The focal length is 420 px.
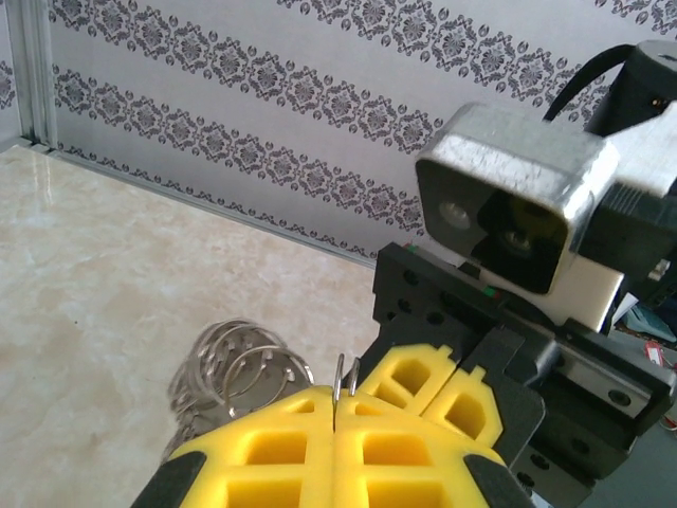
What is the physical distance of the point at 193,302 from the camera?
0.514 m

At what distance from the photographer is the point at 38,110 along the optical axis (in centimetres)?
67.7

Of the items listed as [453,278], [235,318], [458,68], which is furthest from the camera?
[458,68]

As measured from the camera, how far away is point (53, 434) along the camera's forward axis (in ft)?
1.153

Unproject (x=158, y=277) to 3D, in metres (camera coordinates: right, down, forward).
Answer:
(-0.219, 0.026, 0.525)

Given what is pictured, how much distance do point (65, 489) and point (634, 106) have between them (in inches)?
17.12

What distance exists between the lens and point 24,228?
51.5 centimetres

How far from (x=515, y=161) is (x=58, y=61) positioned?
2.566 ft

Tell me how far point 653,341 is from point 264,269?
0.738 metres

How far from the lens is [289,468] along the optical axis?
0.061 meters

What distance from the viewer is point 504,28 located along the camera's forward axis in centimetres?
55.3

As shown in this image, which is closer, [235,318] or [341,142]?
[235,318]

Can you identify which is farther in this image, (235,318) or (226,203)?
(226,203)

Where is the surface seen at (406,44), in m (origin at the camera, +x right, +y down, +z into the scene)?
(0.105, -0.297, 0.578)

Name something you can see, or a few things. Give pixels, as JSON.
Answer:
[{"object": "keyring", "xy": [227, 365]}]

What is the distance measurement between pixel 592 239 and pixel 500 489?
0.071 metres

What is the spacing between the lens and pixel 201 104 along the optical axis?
0.663 m

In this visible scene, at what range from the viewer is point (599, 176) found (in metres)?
0.091
